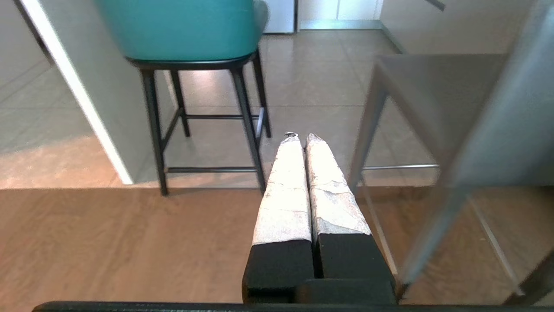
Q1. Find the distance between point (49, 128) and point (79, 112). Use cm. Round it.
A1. 17 cm

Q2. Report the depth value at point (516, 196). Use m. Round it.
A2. 1.10 m

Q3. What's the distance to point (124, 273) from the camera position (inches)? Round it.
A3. 35 in

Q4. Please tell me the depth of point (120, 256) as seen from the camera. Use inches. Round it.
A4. 37 in

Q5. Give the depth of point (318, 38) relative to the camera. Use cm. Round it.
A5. 235 cm

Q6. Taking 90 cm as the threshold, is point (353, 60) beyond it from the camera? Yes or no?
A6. yes

